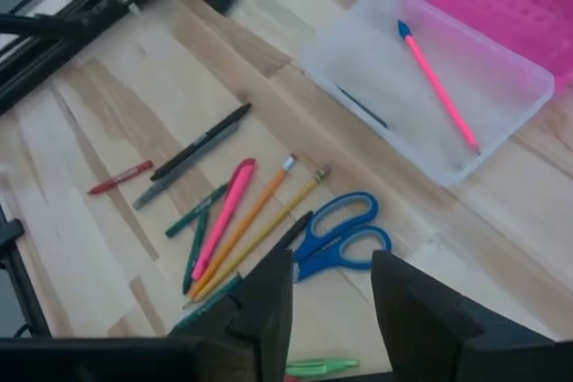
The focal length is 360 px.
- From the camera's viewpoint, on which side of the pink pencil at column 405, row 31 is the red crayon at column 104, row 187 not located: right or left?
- right
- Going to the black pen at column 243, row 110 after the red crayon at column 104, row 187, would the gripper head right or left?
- right
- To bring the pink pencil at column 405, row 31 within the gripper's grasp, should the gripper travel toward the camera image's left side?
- no
